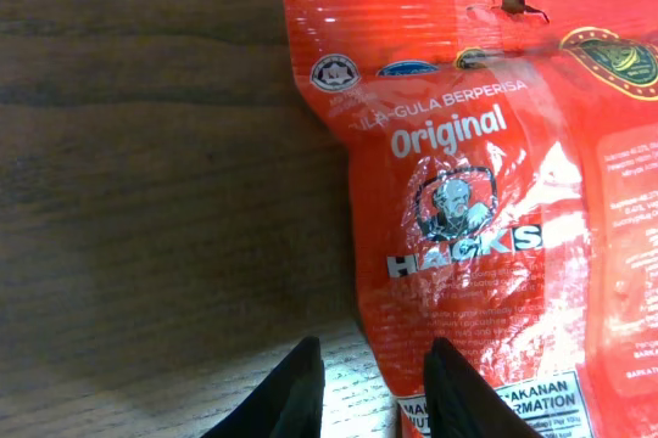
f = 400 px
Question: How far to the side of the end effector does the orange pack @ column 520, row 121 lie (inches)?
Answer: I'd say 1.3 inches to the right.

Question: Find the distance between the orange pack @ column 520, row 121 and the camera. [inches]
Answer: Around 3.3 inches.

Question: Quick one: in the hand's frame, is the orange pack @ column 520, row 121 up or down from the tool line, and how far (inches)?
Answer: Jog 2.1 inches up.

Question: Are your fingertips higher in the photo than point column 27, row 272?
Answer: No.

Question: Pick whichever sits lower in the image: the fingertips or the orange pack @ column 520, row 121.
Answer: In the image, the fingertips appear lower than the orange pack @ column 520, row 121.

